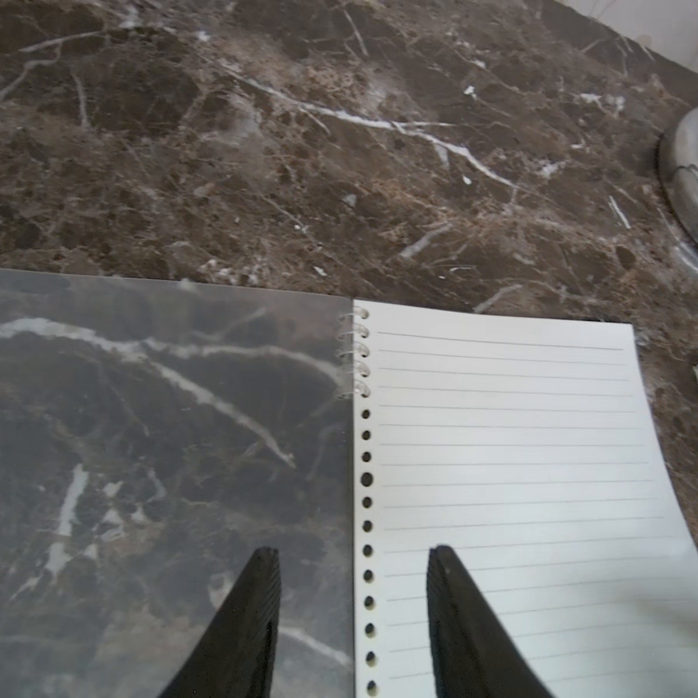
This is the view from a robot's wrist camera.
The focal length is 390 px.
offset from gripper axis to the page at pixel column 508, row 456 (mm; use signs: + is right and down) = [83, 53]
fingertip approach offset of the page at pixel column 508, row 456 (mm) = 98
